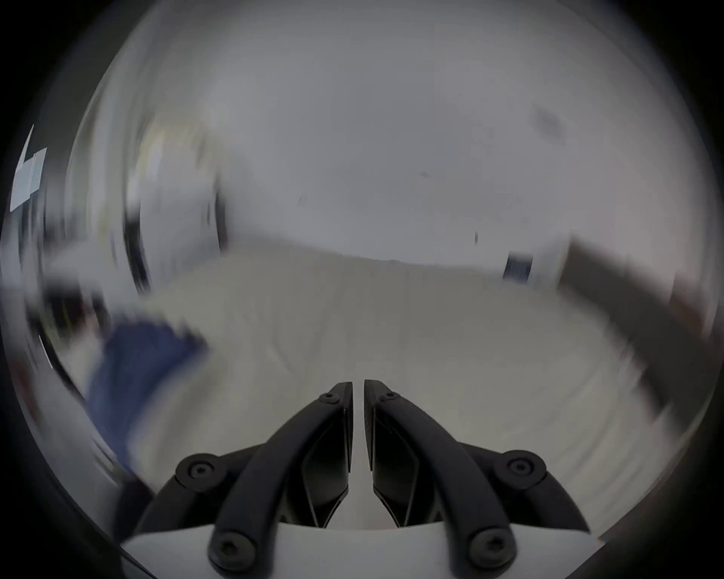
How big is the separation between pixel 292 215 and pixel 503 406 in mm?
1279

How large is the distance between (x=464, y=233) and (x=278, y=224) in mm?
1077

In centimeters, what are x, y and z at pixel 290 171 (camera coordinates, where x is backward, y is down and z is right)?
(-105.0, -66.9, -40.7)

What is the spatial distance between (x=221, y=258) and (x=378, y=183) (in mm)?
1132

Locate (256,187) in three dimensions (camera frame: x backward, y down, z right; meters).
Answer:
(-1.115, -0.626, -0.644)

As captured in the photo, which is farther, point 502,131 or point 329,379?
point 502,131

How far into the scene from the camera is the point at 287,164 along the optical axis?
103.4cm

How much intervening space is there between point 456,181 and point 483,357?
88.7 cm

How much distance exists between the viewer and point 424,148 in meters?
0.901

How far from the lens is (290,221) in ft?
3.874

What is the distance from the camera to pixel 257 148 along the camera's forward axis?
3.285ft

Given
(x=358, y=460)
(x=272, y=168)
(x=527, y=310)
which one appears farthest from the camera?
(x=272, y=168)

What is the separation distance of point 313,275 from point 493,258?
98.8cm

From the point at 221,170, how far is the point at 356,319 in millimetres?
1350

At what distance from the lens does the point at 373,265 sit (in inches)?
42.02

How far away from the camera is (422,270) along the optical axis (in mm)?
1013

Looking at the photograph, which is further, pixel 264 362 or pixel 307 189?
pixel 307 189

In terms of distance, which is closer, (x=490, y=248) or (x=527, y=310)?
(x=527, y=310)

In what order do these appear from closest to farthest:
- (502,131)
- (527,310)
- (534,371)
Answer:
(534,371) → (527,310) → (502,131)

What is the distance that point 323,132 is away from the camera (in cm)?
92.9

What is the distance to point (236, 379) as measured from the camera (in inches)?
16.56

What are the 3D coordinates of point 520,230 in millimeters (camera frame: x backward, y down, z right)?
(-977, -338, 896)

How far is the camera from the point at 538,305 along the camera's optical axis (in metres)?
0.674
